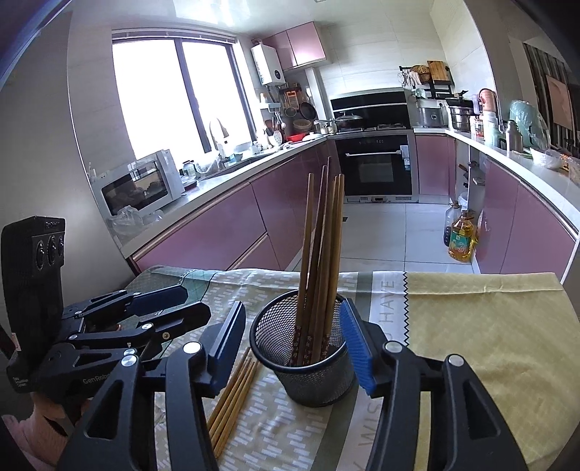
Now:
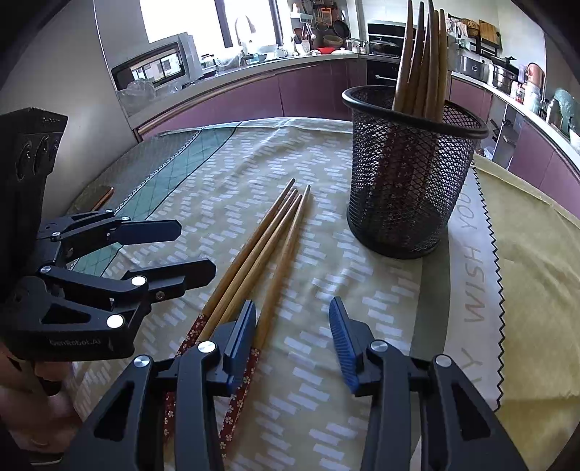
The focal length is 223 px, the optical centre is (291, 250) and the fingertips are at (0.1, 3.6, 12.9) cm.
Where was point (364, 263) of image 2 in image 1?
[290, 412]
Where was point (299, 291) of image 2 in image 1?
[251, 429]
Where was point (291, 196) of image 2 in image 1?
[247, 363]
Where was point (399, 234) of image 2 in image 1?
[310, 393]
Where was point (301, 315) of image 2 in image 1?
[252, 442]
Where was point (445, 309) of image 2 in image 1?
[343, 439]
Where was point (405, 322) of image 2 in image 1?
[312, 448]
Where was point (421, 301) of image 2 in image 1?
[325, 435]
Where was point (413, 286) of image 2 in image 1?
[321, 425]
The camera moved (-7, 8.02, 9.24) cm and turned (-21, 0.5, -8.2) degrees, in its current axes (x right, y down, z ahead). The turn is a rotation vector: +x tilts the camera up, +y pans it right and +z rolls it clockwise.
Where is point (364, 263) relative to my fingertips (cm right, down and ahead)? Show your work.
In image 1: (290, 412)
Lens distortion: too large to triangulate
Estimated depth ≈ 14.2 cm
Right of the camera ≈ 4.8 cm
Down from the camera ≈ 0.8 cm
From the fingertips = (right, down, depth) − fingertips = (4.8, 0.8, 14.2) − (0.1, 3.6, 12.9) = (4.7, -2.8, 1.3) cm
Between the fingers? no
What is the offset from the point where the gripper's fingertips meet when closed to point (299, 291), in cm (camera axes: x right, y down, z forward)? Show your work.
In image 1: (251, 429)
Lens distortion: too large to triangulate
Estimated depth ≈ 13.7 cm
Right of the camera = (x − centre x) × depth / focal length = (299 − 291) × 13.7 / 223 = 0.5 cm
Down from the camera = (y − centre y) × depth / focal length = (291 − 250) × 13.7 / 223 = 2.5 cm
From the fingertips = (right, down, depth) − fingertips = (0.5, 2.5, 13.7) − (0.1, 3.6, 12.9) = (0.4, -1.1, 0.8) cm
Between the fingers? maybe
